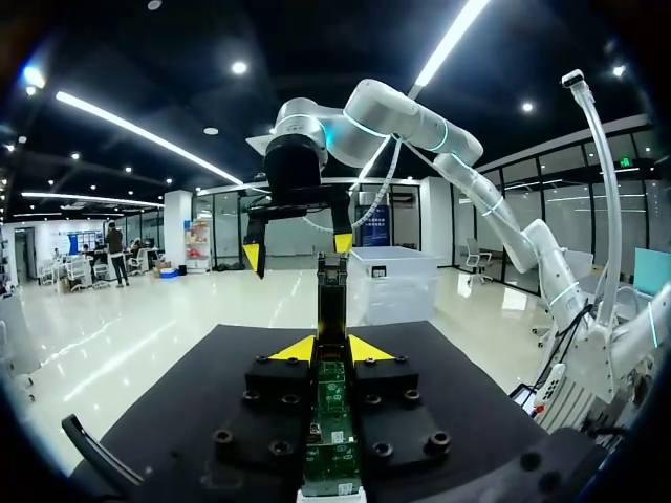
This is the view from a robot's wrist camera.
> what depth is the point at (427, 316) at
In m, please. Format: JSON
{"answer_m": 2.37}
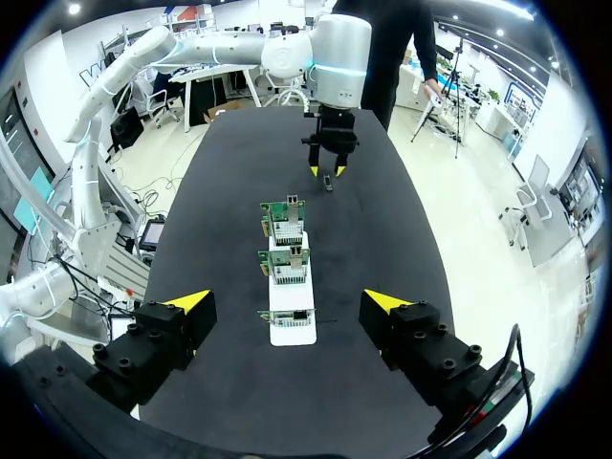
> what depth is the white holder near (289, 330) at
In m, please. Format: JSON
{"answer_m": 0.32}
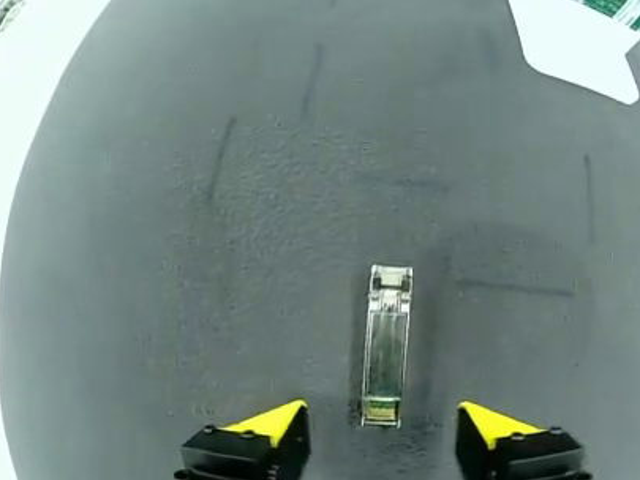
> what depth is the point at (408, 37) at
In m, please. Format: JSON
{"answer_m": 0.14}
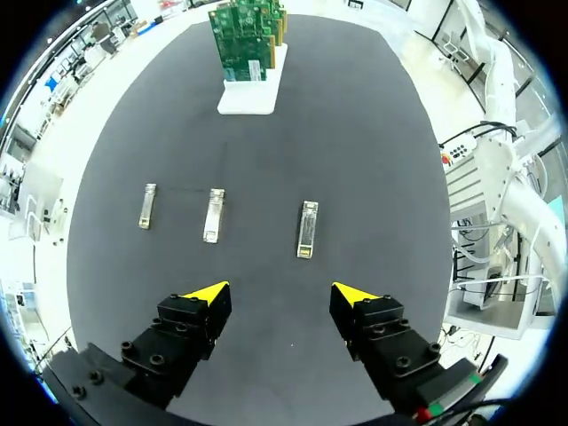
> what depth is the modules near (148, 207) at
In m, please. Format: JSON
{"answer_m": 0.19}
